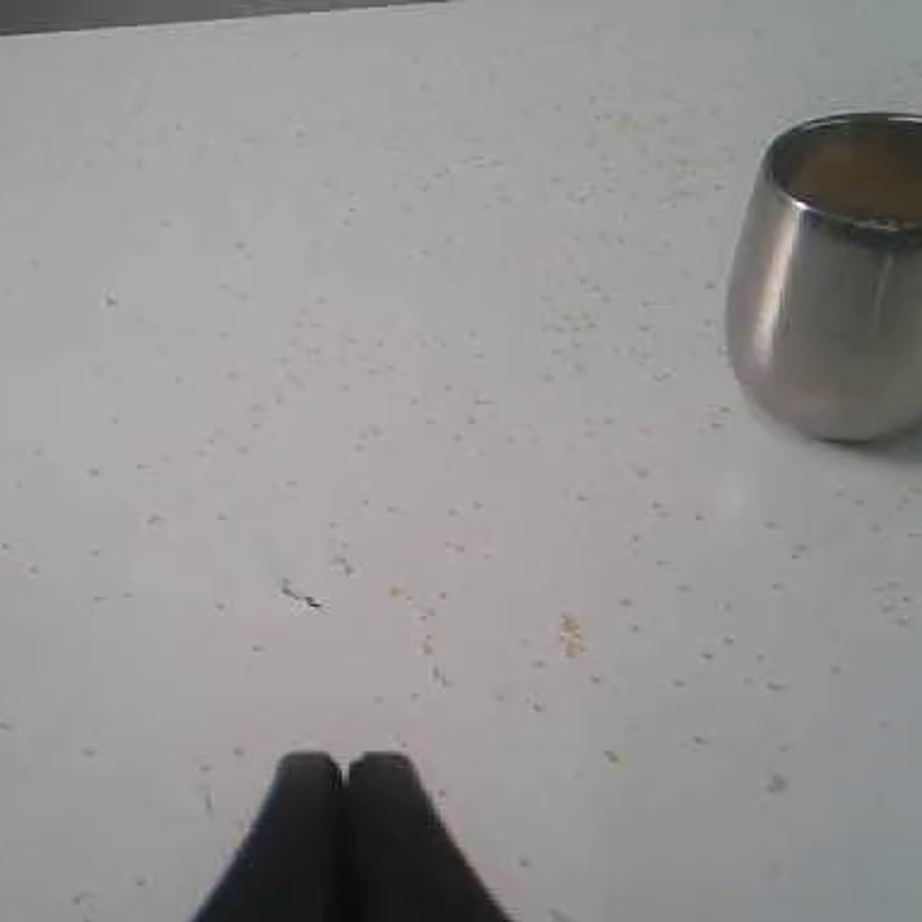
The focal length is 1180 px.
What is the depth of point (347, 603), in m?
0.33
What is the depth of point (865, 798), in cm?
26.9
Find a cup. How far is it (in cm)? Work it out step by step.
Pixel: (872, 270)
Edge pixels: (830, 439), (911, 114)
Apparent span = sqrt((911 - 830)**2 + (439 - 114)**2) = 335 px
Actual span ~ 9.4 cm
Distance from the camera = focal length * actual span / apparent span = 1180 * 9.4 / 335 = 33.1 cm
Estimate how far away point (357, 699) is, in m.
0.30
